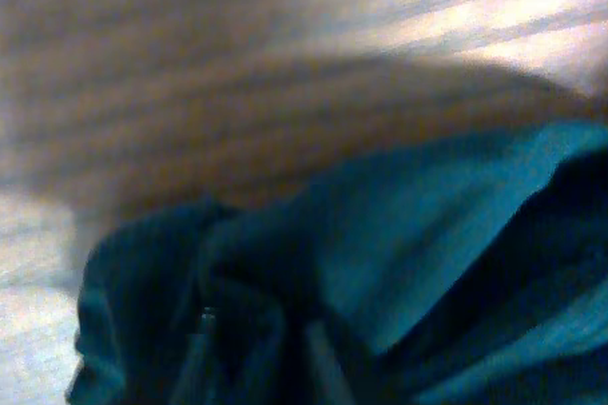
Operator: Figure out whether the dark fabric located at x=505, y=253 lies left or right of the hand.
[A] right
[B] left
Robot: [A]
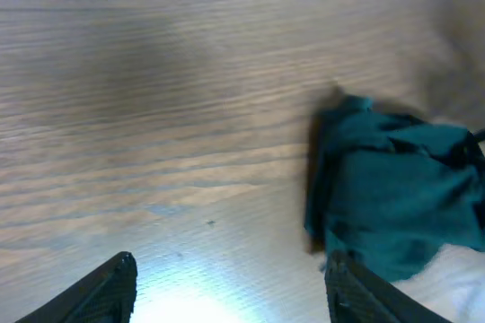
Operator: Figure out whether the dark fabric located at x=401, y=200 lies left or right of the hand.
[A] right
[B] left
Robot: [A]
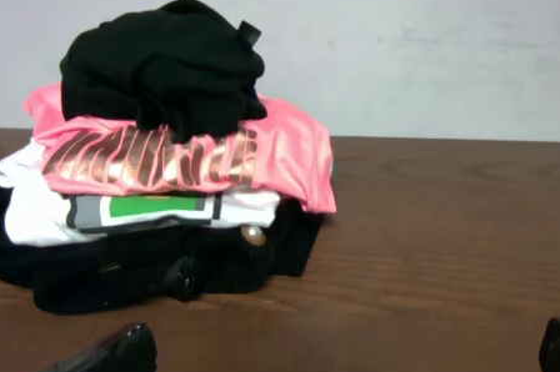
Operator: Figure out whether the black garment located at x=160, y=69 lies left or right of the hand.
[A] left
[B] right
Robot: [A]
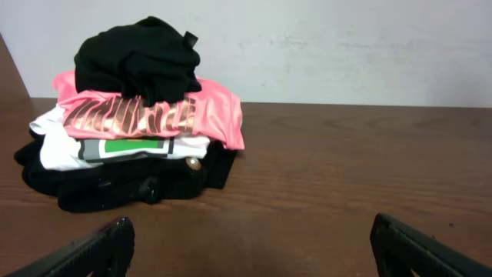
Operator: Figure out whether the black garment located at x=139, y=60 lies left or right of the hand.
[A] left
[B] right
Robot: [A]
